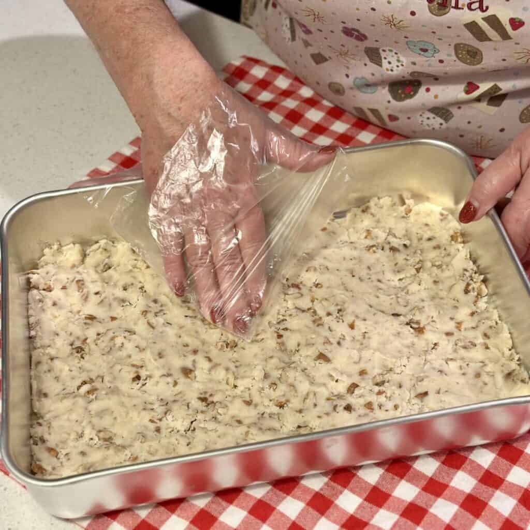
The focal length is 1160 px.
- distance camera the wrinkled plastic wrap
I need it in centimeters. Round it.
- about 82 cm
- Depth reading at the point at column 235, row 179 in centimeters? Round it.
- about 83 cm
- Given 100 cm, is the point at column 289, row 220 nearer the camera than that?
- yep
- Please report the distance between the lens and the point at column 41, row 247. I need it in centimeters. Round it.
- about 87 cm
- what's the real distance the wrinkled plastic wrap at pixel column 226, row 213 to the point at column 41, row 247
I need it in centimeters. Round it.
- about 15 cm
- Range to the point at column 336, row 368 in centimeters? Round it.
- about 81 cm
